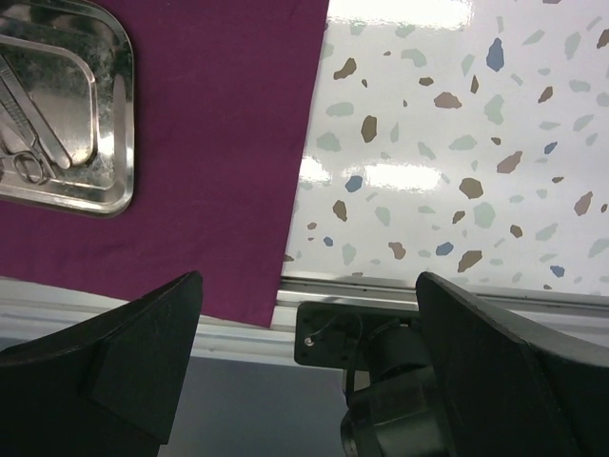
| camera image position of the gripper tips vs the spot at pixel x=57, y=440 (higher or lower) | higher |
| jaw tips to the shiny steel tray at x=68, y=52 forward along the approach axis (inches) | 8.0 |
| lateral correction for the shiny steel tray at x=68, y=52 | left |
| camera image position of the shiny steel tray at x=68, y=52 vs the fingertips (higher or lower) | higher |
